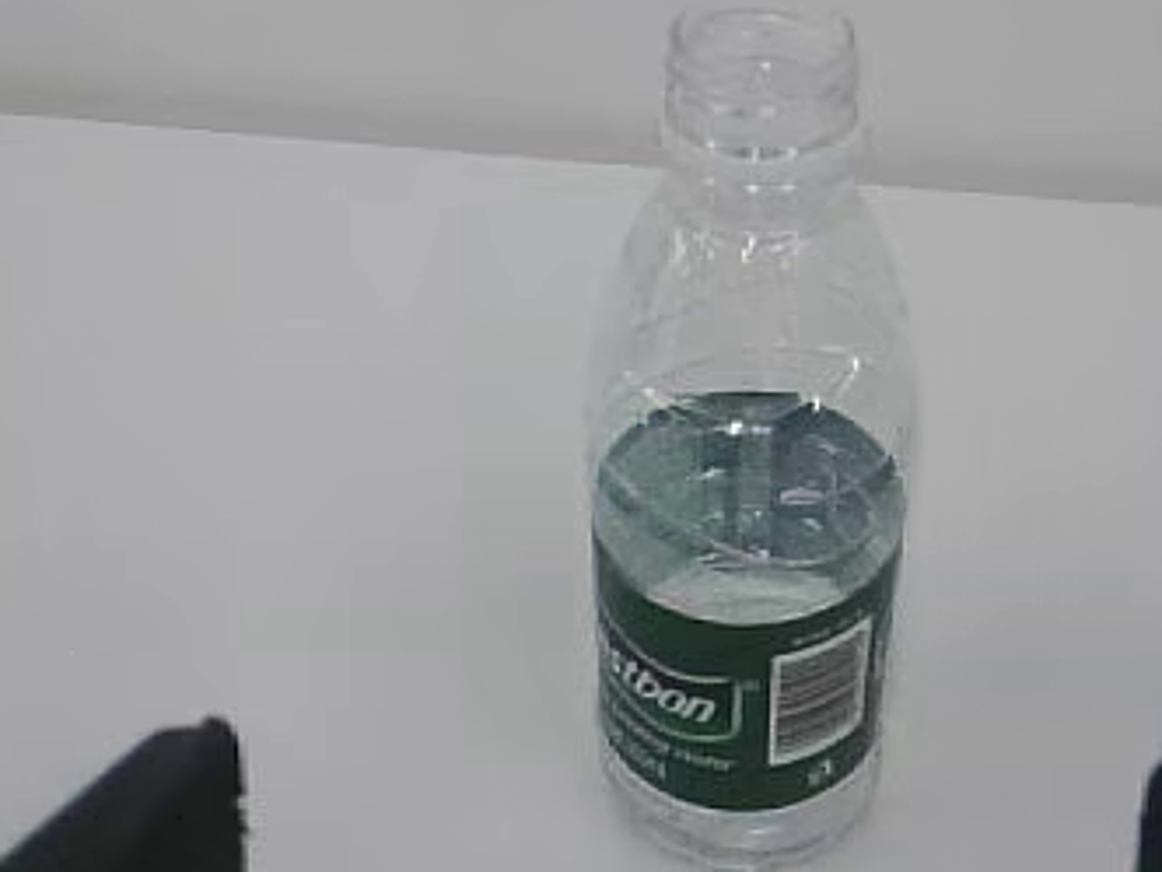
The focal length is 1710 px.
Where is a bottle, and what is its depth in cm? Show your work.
Location: (750, 393)
Edge pixels: (589, 441), (911, 441)
Size in the image = 911 − 589 = 322 px
Real size ≈ 5.6 cm
Distance = focal length × real size ÷ size in the image = 1710 × 5.6 ÷ 322 = 29.7 cm
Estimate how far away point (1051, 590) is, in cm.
40.9
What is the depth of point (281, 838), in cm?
35.6
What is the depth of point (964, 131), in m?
0.558
